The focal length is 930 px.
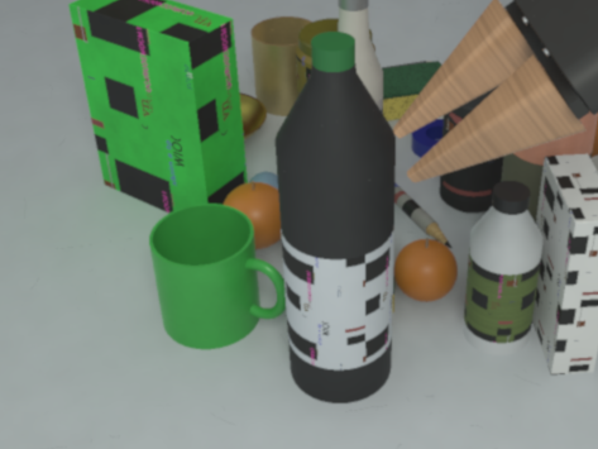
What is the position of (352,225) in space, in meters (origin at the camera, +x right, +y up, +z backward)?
(0.038, -0.001, -0.666)

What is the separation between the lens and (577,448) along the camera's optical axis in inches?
28.65

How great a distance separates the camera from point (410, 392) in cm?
78.3

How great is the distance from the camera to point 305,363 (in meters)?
0.77

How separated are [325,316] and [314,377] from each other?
73 millimetres

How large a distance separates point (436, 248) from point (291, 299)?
0.18 m

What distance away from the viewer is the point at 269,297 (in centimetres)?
88.6

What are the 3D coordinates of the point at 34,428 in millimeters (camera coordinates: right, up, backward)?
(-214, -165, -775)

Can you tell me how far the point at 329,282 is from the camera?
2.290ft

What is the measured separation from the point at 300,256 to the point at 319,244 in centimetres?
2.4

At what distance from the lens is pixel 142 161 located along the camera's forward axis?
38.56 inches

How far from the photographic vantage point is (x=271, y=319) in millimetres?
863

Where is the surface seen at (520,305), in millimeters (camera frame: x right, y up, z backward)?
(187, -69, -778)

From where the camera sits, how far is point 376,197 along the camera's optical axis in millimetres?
661

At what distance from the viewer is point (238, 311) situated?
2.699 ft
